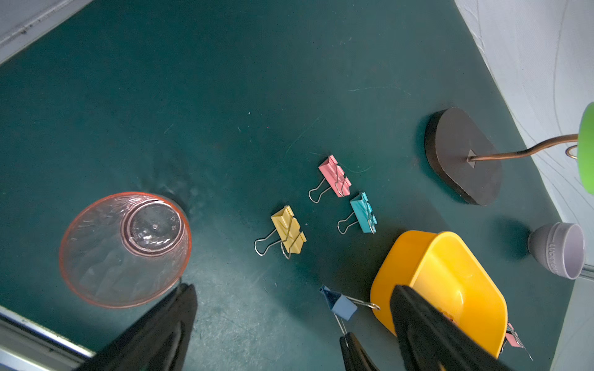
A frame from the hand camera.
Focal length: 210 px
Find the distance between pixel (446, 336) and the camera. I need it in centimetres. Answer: It's about 6.3 centimetres away.
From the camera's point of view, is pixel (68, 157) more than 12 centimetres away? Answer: yes
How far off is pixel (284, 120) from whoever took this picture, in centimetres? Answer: Somewhere near 26.3 centimetres.
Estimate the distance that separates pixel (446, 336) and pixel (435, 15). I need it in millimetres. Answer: The distance is about 489 millimetres.
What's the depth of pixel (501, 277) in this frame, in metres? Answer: Close to 0.448 metres.
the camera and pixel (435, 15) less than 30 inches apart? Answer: yes
